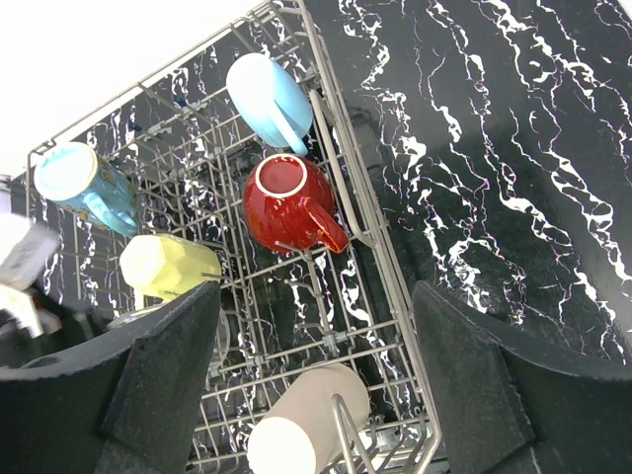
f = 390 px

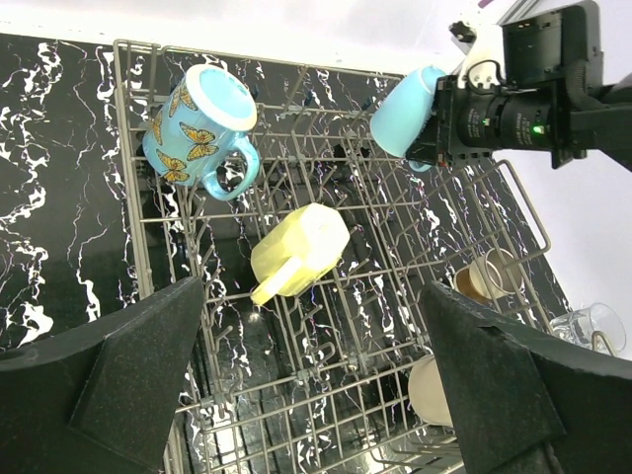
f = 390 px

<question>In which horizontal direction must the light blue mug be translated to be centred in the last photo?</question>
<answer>right</answer>
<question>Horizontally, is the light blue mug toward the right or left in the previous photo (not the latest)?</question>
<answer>left</answer>
